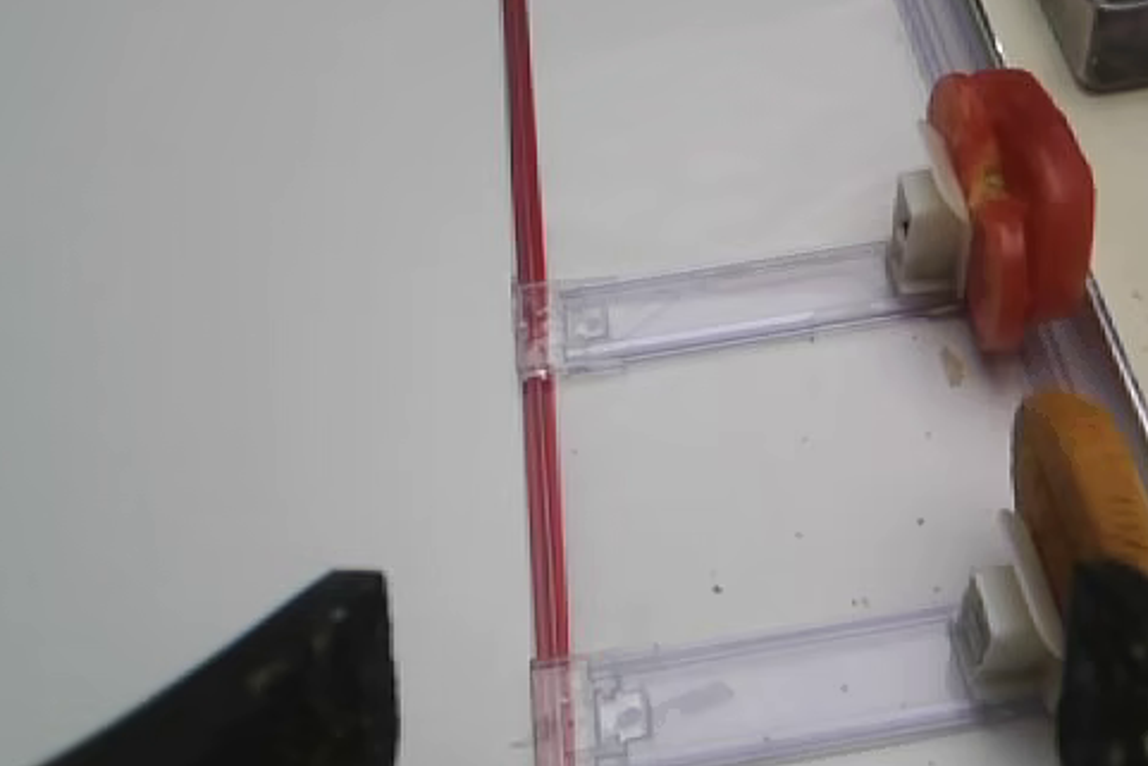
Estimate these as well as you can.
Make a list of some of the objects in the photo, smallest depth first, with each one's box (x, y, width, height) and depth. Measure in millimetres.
1. red toy tomato: [928, 69, 167, 272], 360 mm
2. clear plastic strip: [518, 241, 441, 138], 408 mm

